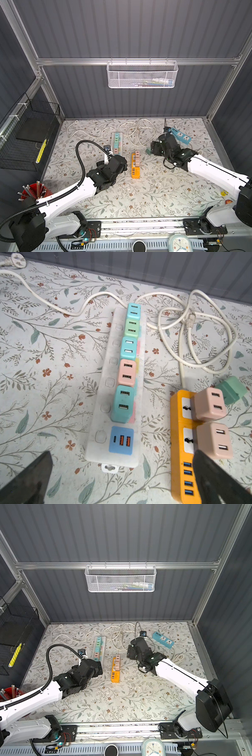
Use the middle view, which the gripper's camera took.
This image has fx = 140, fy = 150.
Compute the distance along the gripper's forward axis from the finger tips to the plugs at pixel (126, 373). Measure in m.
To be level with the plugs at pixel (126, 373), the gripper must still advance 0.126 m.

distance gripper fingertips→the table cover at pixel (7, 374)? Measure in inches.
Measured at the fingertips, my distance to the table cover at pixel (7, 374) is 10.8 in.

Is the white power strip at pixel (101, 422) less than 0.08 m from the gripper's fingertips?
no

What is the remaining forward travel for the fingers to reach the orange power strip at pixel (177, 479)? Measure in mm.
Ignoring sideways offset, the orange power strip at pixel (177, 479) is ahead of the fingertips along the approach axis by 58 mm.

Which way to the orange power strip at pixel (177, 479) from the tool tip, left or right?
To center on the orange power strip at pixel (177, 479), the arm must translate right.

